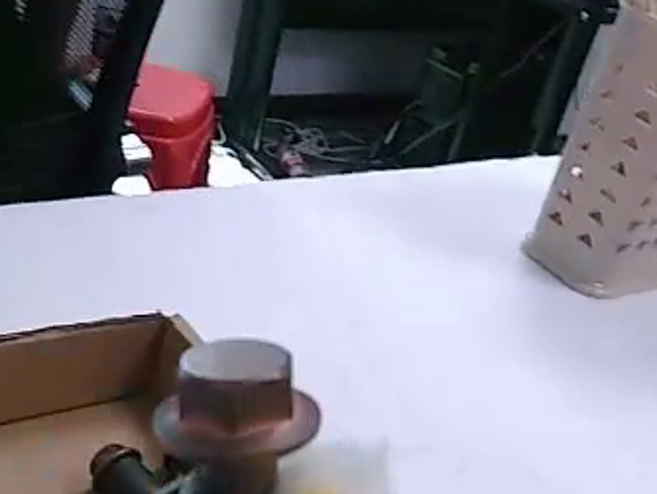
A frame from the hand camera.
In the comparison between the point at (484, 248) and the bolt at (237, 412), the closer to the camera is the bolt at (237, 412).
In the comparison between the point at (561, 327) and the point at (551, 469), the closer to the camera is the point at (551, 469).
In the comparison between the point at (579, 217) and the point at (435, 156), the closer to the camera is the point at (579, 217).
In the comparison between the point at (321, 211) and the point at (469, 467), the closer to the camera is the point at (469, 467).
